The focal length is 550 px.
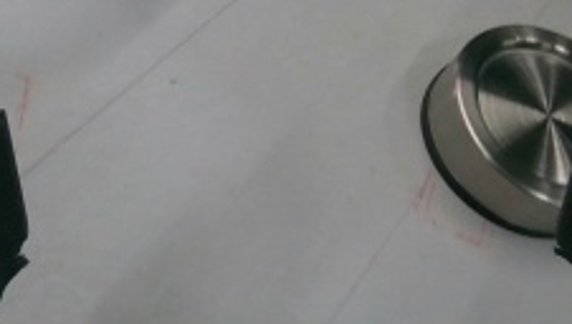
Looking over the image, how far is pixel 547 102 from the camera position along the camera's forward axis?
186mm

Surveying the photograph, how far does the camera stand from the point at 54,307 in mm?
136

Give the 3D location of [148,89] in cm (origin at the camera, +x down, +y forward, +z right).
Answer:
(-2.3, 17.3, -4.4)

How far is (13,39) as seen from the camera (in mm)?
171

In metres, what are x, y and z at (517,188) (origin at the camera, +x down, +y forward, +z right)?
(0.008, 0.167, 0.069)

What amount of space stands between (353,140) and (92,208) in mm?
85

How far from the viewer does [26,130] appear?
0.515 ft

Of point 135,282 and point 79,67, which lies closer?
point 135,282

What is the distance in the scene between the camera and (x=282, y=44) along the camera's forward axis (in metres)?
0.195

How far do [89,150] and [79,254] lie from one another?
0.032 meters

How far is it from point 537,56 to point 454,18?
0.040 meters

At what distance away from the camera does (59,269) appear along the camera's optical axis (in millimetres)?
140

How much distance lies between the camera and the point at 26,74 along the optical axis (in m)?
0.166

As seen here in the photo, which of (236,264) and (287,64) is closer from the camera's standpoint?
(236,264)

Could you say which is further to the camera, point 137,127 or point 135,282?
point 137,127

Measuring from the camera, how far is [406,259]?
166mm

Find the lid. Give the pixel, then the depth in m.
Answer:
[532,122], 0.180 m

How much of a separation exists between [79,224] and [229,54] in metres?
0.076
